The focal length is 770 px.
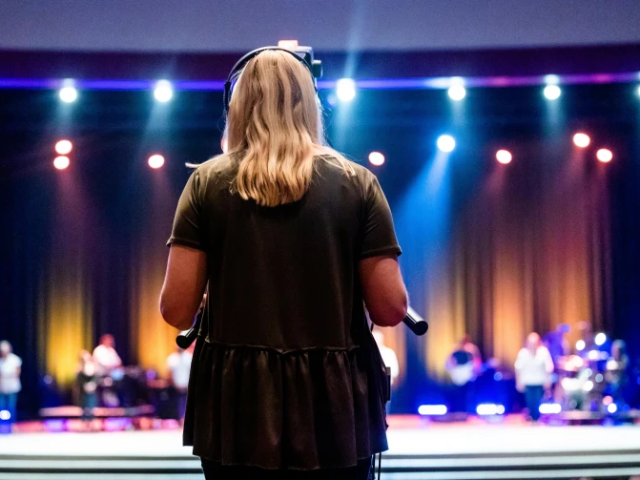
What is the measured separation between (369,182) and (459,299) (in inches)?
536

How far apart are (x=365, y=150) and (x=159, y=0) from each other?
609 cm

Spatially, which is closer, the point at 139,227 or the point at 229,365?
the point at 229,365

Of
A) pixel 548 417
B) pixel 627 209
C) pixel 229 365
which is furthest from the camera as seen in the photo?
pixel 627 209

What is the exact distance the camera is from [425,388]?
48.1ft

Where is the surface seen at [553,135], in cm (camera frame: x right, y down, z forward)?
(441, -198, 1460)

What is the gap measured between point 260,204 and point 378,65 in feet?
30.2

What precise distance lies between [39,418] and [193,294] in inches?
514

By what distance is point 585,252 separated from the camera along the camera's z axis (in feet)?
48.7

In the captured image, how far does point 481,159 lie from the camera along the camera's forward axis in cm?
1490

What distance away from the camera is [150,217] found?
1442 cm

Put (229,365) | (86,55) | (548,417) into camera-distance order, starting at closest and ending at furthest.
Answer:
1. (229,365)
2. (86,55)
3. (548,417)

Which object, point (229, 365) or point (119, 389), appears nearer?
point (229, 365)

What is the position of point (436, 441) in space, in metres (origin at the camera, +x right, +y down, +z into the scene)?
(1.45, 2.50, 9.58)

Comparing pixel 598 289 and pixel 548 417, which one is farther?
pixel 598 289

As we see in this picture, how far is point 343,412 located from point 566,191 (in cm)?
1422

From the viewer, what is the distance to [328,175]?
160 centimetres

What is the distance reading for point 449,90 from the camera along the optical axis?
12.1 m

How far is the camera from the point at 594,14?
9.65 metres

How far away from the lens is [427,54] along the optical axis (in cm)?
1054

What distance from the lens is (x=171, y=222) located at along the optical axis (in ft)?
46.8

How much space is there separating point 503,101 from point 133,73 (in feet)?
19.9

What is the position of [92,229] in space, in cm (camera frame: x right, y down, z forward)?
(-430, -20, 1431)
